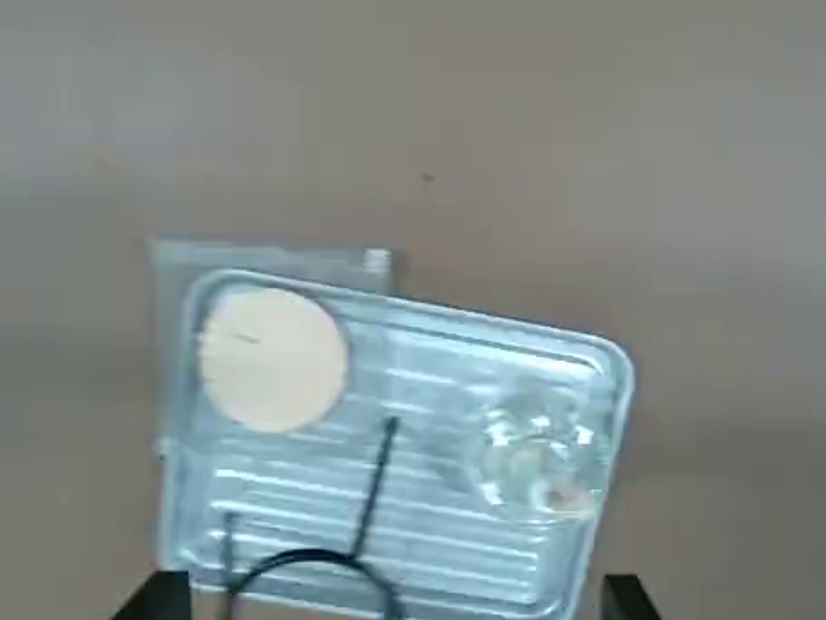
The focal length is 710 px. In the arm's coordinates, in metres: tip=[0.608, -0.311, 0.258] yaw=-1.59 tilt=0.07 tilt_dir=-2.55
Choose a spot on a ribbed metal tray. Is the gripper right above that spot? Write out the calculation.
Ribbed metal tray: at (473, 571)
Where the gripper would land: (412, 360)
Error right in the image ≈ 0.037 m
Error up in the image ≈ -0.137 m
Image right, in the arm's axes = (cos(yaw), sin(yaw)) = (cos(-1.59), sin(-1.59)) = (-0.019, -1.000)
Image up, in the arm's axes = (-sin(yaw), cos(yaw)) = (1.000, -0.019)
Move = error right * image right + error up * image up = 0.037 * (-0.019, -1.000) + (-0.137) * (1.000, -0.019) = (-0.138, -0.034) m
New position = tip + move = (0.608, -0.311) + (-0.138, -0.034) = (0.470, -0.345) m
Distance to move = sqrt((-0.138)^2 + (-0.034)^2) = 0.142 m
Lined up (within 0.02 m)? 0.142 >= 0.02, so no
